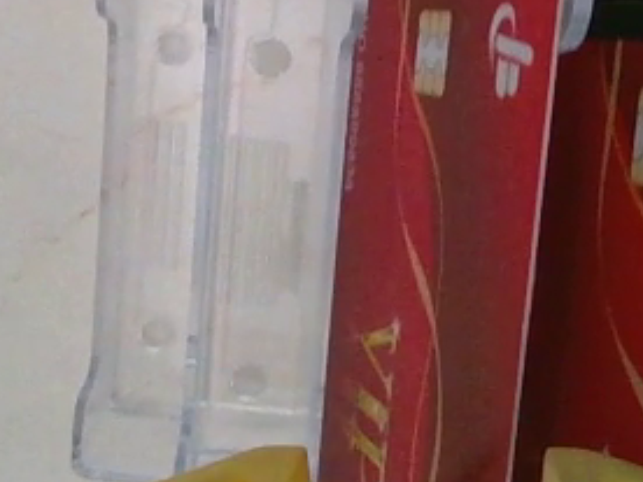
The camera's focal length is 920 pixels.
[request] I'd like the distance from the camera to the spot at (324, 289). [inches] Reply in plain English.
[reply] 7.8 in from the camera.
[request] I'd like the distance from the camera to the red card at (443, 306). [inches] Reply in plain English.
[reply] 4.0 in from the camera.
[request] I'd like the distance from the camera to the spot at (516, 308). [inches] Reply in plain English.
[reply] 3.5 in from the camera.
[request] I'd like the distance from the camera to the spot at (432, 417). [inches] Reply in plain English.
[reply] 4.2 in from the camera.
[request] I'd like the distance from the camera to the spot at (453, 380). [inches] Reply in plain English.
[reply] 3.9 in from the camera.
[request] I'd like the distance from the camera to the spot at (276, 40). [inches] Reply in plain English.
[reply] 7.4 in from the camera.
